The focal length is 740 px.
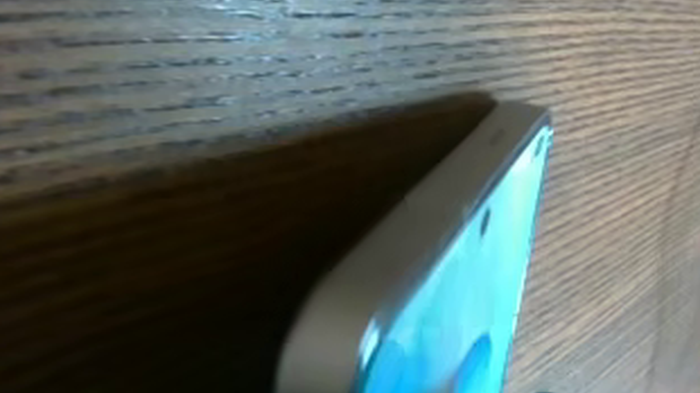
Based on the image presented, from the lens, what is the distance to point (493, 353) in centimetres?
11.1

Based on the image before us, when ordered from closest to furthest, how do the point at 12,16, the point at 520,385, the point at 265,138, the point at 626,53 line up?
the point at 12,16
the point at 265,138
the point at 626,53
the point at 520,385

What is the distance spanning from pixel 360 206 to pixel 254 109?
0.078 ft

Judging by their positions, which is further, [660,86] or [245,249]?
[660,86]

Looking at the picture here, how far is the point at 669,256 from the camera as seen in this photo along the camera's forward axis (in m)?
0.212

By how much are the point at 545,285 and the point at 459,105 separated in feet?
0.201

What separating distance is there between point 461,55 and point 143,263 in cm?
5.1

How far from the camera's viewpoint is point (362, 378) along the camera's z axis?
0.062 m

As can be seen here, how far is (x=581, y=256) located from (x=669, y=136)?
1.66 inches

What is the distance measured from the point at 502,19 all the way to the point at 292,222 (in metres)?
0.043

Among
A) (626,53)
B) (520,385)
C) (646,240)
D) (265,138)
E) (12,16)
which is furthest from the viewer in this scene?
(646,240)

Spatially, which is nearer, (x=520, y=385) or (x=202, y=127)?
(x=202, y=127)

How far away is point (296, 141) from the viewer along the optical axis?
0.082 m

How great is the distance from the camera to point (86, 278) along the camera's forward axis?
0.227 feet

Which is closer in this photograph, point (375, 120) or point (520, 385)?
point (375, 120)

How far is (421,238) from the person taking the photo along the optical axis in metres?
0.076

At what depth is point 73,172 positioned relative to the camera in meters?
0.064

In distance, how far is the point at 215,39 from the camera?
7.0 cm

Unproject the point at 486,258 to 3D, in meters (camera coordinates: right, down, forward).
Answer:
(0.017, 0.008, 0.092)

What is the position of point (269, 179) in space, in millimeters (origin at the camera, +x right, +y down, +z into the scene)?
(-9, -2, 82)

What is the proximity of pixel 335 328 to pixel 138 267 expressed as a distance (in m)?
0.022

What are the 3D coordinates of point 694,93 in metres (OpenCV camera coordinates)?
(0.086, -0.026, 0.176)

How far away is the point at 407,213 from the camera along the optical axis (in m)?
0.080
